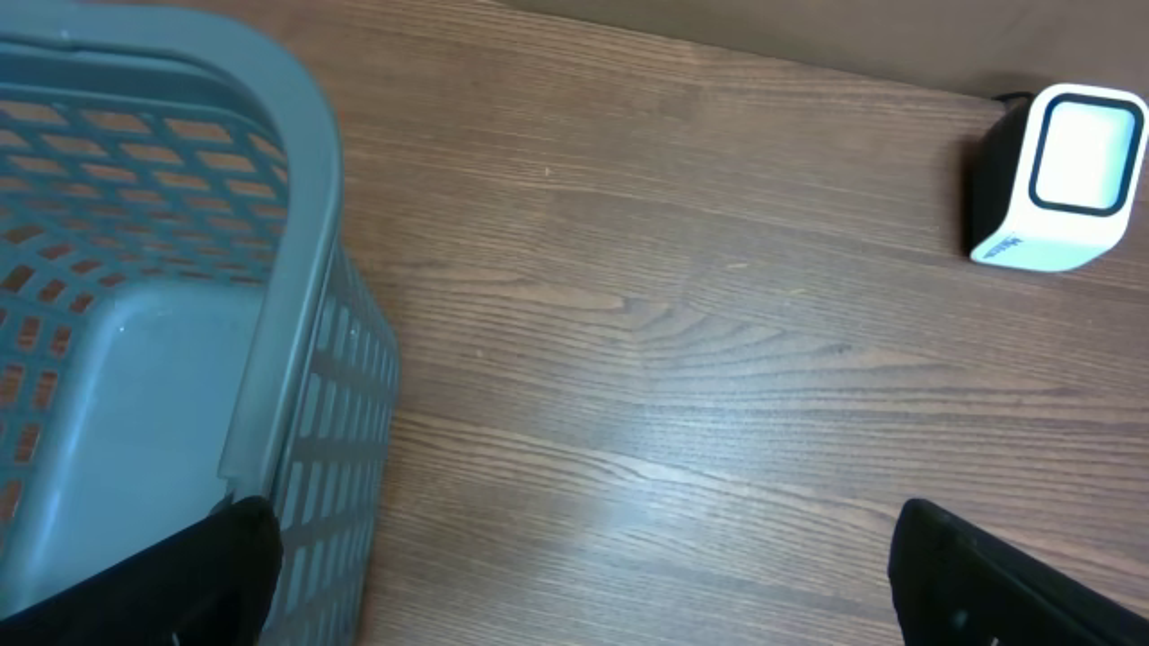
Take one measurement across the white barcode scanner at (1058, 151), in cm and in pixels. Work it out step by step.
True span ~ 14.0 cm
Opposite edges: (1041, 270), (1069, 85)
Span in the image = sqrt((1069 - 1041)**2 + (270 - 85)**2) = 187 px
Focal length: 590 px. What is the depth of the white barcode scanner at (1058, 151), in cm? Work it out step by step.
Depth = focal length * true span / span in the image = 590 * 14.0 / 187 = 44.2 cm
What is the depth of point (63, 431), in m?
0.419
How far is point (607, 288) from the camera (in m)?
0.477
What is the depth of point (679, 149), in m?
0.509
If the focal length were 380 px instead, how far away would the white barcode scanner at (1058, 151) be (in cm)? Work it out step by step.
Depth = focal length * true span / span in the image = 380 * 14.0 / 187 = 28.4 cm
